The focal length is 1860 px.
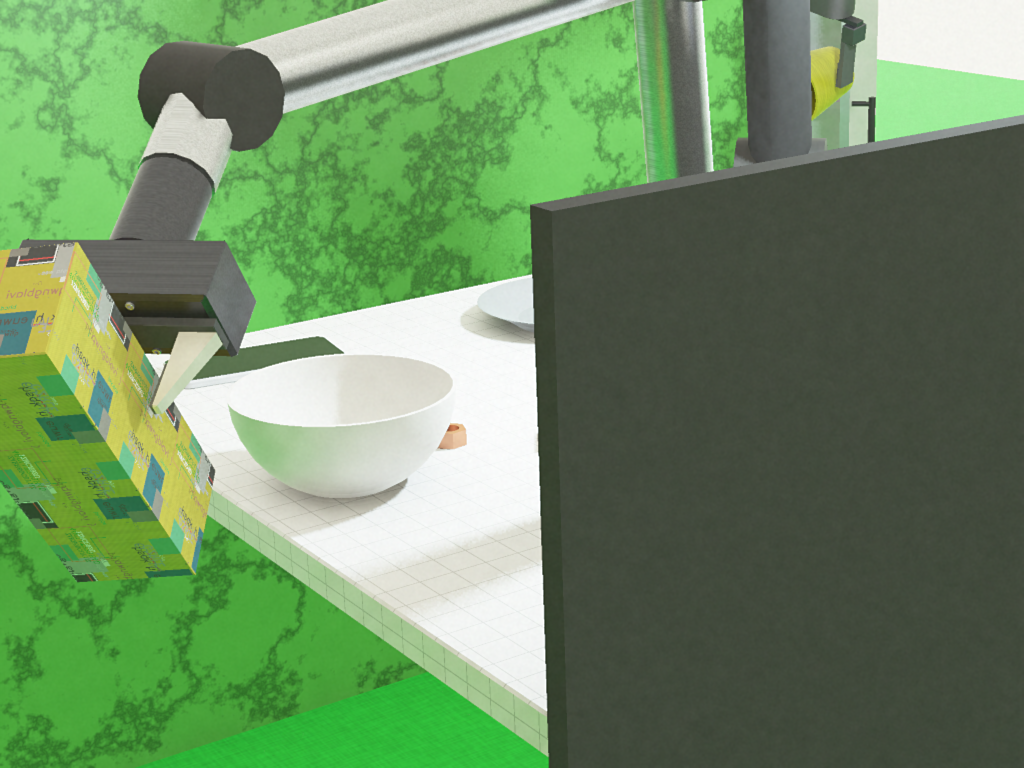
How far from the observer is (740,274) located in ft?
3.367

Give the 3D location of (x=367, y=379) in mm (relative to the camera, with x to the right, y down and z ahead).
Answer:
(-117, -4, 1502)

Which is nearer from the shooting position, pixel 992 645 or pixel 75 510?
pixel 75 510

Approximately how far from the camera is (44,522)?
3.307ft

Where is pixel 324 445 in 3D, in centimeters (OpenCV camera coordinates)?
(-13.6, 4.4, 134.3)

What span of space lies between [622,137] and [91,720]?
99.2 centimetres

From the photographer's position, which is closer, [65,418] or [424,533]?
[65,418]

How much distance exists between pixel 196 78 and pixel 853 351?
0.419m

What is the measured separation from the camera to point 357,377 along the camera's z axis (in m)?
1.503

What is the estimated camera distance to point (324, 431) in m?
1.338

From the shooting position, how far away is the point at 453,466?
1463 millimetres

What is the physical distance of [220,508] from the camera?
1434mm

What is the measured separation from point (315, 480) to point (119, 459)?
0.419 m

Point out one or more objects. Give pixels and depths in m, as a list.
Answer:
- box (92,427): 0.933 m
- bowl (342,401): 1.502 m

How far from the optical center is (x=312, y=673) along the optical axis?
7.750 feet

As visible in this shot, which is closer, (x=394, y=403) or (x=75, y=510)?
(x=75, y=510)

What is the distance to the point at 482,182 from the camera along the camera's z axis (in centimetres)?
232.3

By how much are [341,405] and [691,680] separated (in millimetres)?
509
